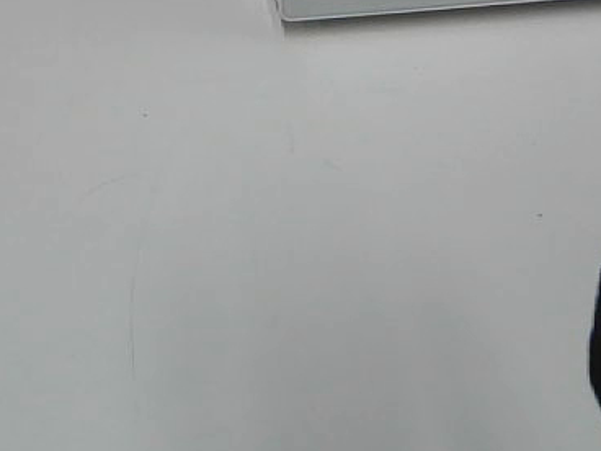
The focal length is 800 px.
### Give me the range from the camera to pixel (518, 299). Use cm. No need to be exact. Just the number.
41

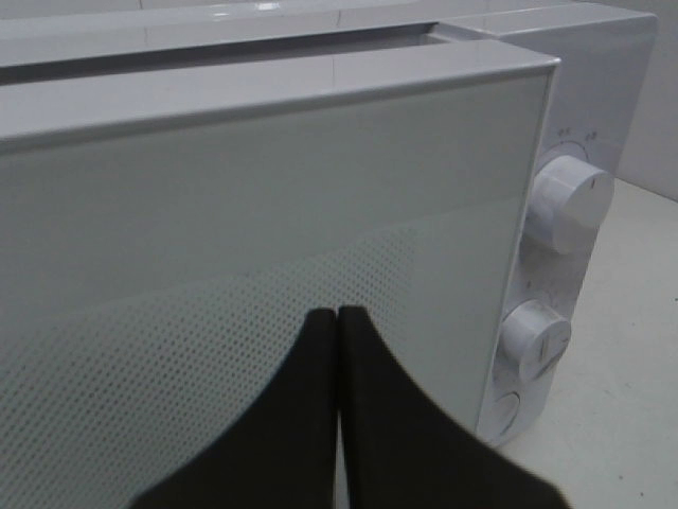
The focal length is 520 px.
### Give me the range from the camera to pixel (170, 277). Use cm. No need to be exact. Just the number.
12

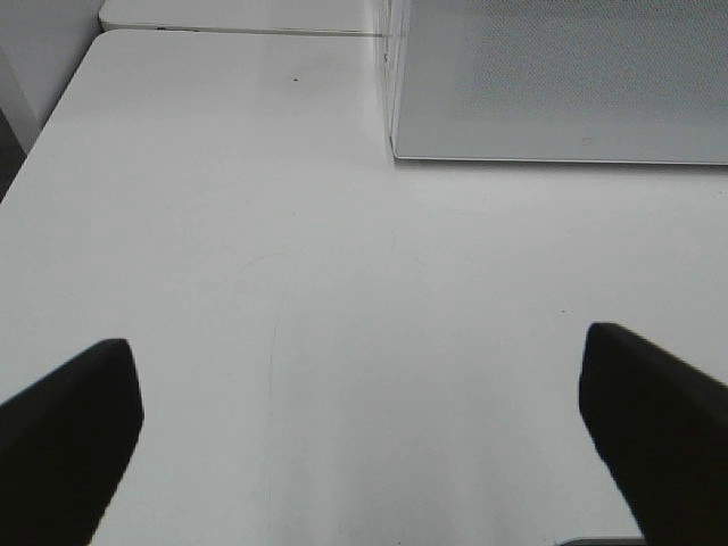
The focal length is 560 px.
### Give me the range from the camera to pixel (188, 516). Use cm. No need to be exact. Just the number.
33

